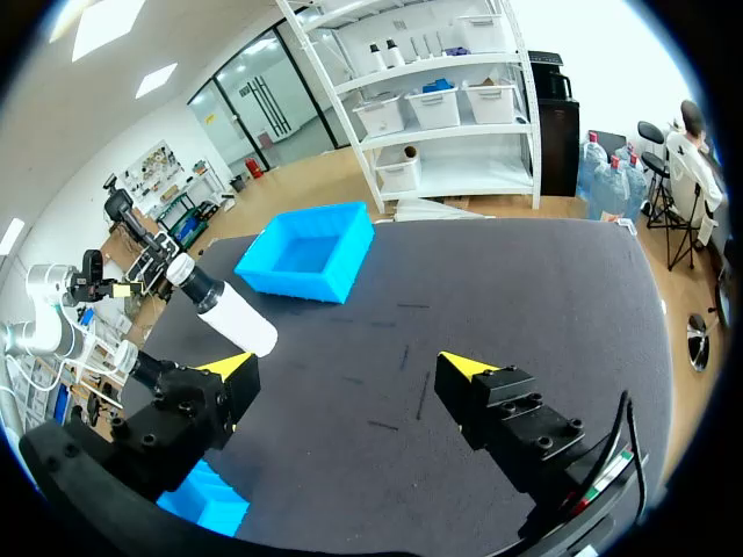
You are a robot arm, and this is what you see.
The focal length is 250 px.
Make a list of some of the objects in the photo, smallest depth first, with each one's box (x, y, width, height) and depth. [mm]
1. white bottle: [166, 253, 111, 104], 279 mm
2. blue plastic tray: [235, 202, 139, 101], 478 mm
3. white plastic bin: [462, 81, 53, 43], 887 mm
4. white metal shelf: [360, 115, 172, 36], 1034 mm
5. white plastic bin: [405, 87, 55, 43], 1046 mm
6. white plastic bin: [353, 93, 52, 44], 1236 mm
7. white metal shelf: [381, 157, 153, 44], 1418 mm
8. white plastic bin: [376, 145, 45, 48], 1477 mm

